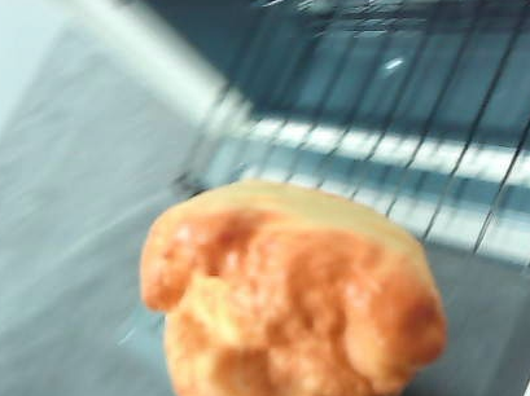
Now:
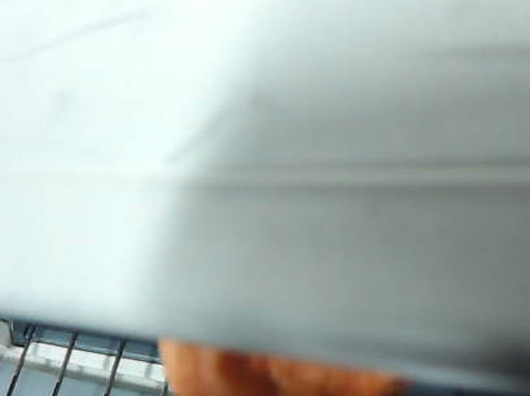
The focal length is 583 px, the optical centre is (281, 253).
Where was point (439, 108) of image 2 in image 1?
out of view
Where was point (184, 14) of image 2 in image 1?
out of view
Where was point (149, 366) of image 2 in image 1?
[342, 135]
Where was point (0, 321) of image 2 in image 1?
[246, 101]
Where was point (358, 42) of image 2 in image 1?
out of view
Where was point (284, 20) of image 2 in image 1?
out of view
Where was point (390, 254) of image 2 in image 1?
out of view
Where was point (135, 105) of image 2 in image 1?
out of view
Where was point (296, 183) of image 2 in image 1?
out of view
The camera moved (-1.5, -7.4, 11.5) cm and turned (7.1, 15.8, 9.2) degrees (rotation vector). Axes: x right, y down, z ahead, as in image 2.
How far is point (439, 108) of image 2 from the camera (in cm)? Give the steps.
Match in image 1: out of view, so can't triangulate
Depth ≈ 6.0 cm
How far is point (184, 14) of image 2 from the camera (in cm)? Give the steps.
Match in image 1: out of view, so can't triangulate
Depth ≈ 7.4 cm
